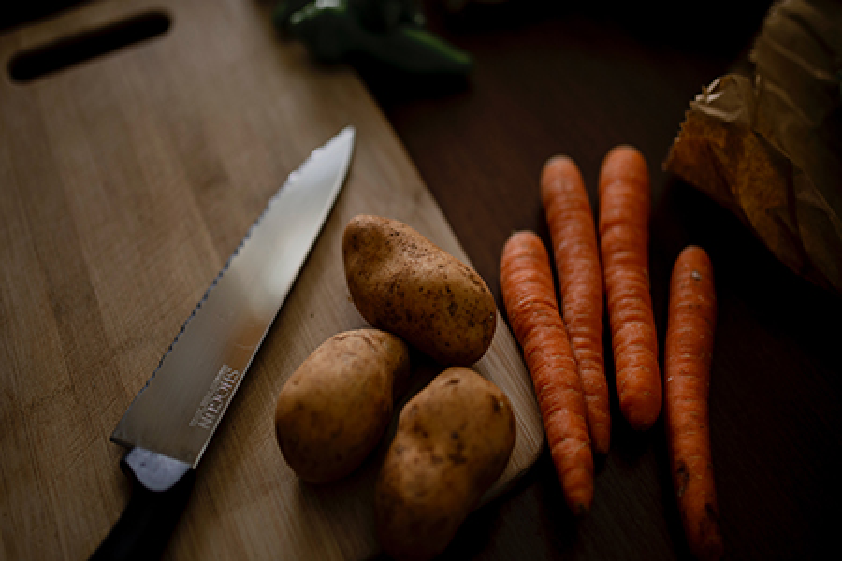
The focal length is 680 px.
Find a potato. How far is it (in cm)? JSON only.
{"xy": [418, 290], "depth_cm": 30.2}
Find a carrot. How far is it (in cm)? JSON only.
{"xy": [579, 287], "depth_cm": 36.7}
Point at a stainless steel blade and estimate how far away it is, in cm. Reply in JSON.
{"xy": [234, 315], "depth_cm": 33.9}
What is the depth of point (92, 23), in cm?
48.2
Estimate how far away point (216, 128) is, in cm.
43.3
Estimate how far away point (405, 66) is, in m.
0.47
